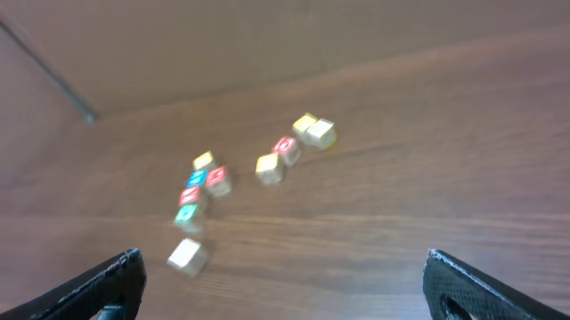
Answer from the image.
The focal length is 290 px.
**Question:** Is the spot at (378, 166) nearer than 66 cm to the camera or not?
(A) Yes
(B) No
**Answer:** A

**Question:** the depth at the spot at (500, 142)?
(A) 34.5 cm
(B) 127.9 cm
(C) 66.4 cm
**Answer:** A

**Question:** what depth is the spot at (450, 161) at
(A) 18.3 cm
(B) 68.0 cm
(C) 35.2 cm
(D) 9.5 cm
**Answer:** C

